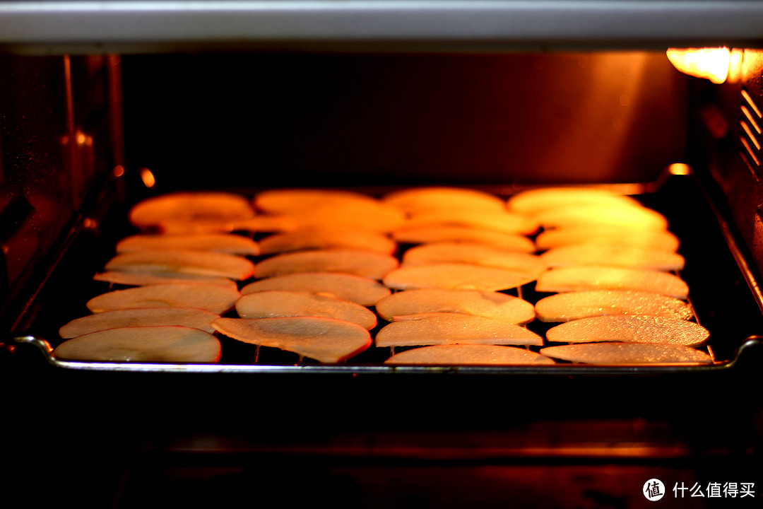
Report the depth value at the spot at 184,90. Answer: 62 centimetres
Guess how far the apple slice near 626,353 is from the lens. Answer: 47 centimetres
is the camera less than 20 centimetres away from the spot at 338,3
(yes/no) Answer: no
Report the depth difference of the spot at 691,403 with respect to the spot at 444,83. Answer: -16 centimetres
